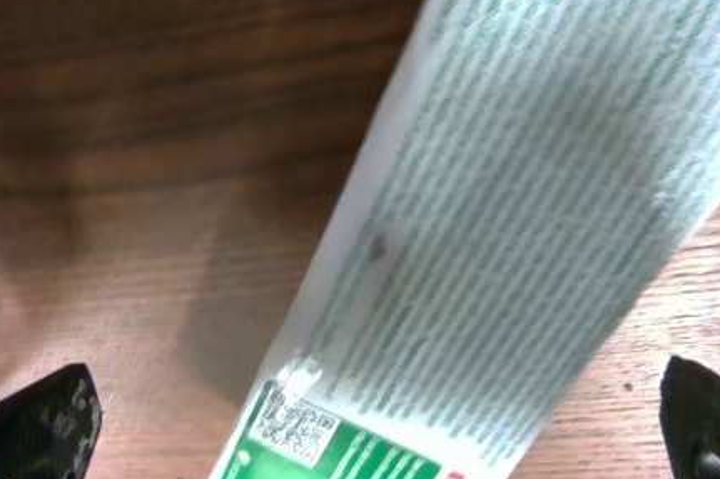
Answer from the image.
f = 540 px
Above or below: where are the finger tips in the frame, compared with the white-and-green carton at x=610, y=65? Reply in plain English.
The finger tips appear below the white-and-green carton at x=610, y=65 in the frame.
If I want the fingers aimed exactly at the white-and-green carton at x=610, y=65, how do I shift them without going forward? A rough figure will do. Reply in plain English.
Adjust 32 mm to the right and 58 mm up.
